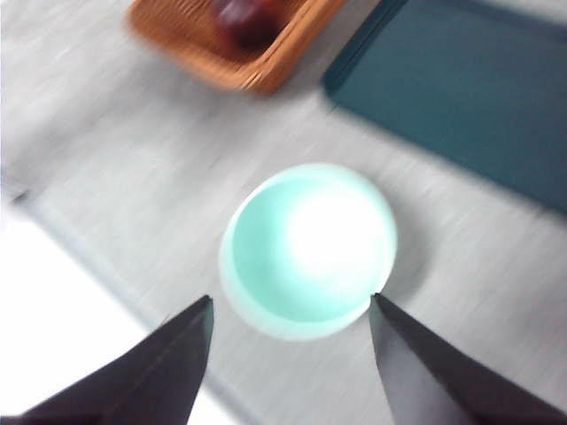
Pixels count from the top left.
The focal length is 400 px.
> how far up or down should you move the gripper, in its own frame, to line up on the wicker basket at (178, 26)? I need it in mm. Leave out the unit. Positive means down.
-102
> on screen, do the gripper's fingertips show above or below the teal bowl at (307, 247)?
Below
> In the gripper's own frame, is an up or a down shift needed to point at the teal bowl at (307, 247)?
down
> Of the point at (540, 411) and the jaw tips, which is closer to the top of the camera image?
The jaw tips
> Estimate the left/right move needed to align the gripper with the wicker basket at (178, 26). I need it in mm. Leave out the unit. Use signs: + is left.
+123
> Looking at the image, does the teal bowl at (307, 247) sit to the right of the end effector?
Yes
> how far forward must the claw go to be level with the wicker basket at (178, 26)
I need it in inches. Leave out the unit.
14.9
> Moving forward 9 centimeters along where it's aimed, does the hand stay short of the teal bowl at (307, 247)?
Yes
